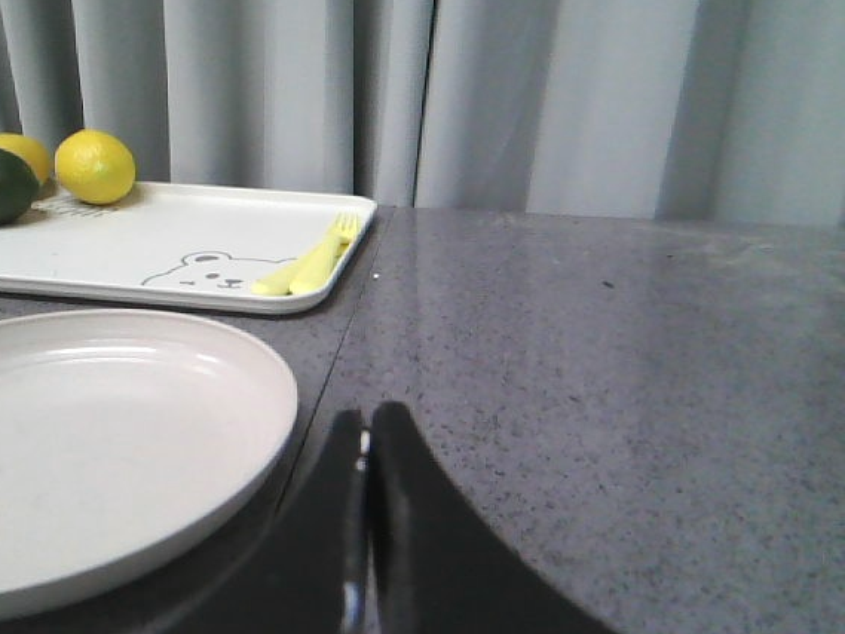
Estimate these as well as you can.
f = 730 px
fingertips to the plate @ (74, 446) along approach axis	16.3 centimeters.
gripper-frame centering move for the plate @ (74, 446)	Left: 12.6 centimeters, down: 11.0 centimeters.
